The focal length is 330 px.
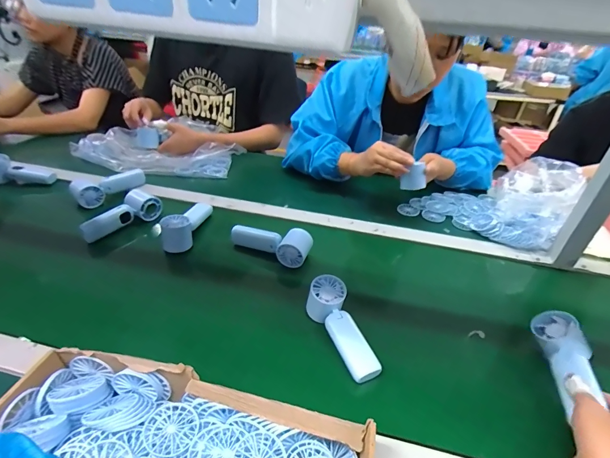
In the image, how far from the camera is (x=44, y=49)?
101.7cm

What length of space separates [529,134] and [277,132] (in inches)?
53.35

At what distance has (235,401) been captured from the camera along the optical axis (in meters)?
0.34

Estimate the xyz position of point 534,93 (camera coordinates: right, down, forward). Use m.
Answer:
(1.567, -0.926, 2.267)

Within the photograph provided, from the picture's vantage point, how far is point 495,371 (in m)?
0.49

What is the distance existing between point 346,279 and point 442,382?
0.49 m

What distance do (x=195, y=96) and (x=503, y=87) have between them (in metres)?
2.28

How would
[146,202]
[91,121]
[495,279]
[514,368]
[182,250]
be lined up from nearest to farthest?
[514,368] < [182,250] < [146,202] < [495,279] < [91,121]

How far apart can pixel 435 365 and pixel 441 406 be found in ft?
0.19

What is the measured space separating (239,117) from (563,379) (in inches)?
39.56

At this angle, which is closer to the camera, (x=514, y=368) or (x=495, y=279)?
(x=514, y=368)

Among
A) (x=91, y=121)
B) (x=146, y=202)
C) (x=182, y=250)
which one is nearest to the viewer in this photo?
(x=182, y=250)

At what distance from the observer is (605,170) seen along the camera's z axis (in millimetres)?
546

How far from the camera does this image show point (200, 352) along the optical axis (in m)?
0.94

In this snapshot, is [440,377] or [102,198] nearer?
[440,377]

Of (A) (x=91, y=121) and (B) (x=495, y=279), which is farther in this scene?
(A) (x=91, y=121)

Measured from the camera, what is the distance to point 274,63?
0.97 metres

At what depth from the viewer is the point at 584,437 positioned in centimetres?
33.1

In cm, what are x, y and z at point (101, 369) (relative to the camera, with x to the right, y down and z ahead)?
(-22.2, 15.3, 36.2)

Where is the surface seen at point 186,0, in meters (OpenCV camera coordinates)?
(-0.055, -0.105, 0.153)

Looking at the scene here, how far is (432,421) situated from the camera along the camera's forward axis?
506 mm

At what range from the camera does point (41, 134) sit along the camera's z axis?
899mm

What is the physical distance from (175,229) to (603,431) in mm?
623
